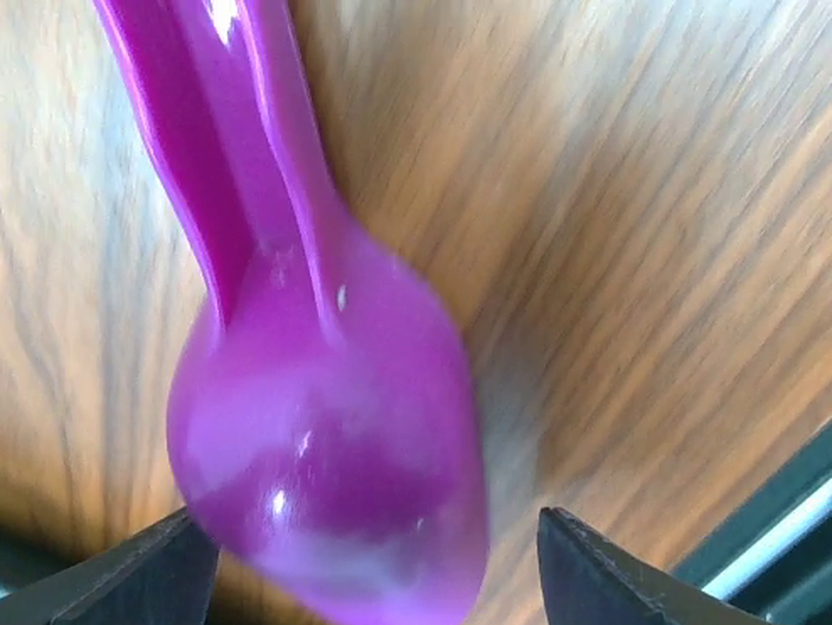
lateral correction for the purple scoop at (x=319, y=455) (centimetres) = 0.7 left
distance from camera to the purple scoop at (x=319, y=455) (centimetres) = 10.9
